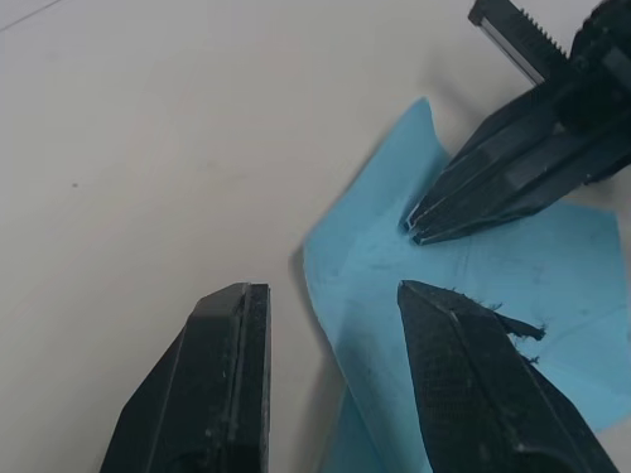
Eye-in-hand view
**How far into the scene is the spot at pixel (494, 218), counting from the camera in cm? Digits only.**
13.7

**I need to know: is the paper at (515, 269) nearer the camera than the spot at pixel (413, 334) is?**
No

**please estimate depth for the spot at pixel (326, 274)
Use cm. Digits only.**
12.9

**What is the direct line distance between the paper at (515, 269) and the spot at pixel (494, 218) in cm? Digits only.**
1.9

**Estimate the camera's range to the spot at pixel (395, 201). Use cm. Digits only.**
14.9

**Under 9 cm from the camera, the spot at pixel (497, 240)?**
No

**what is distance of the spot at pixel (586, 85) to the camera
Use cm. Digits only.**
14.8

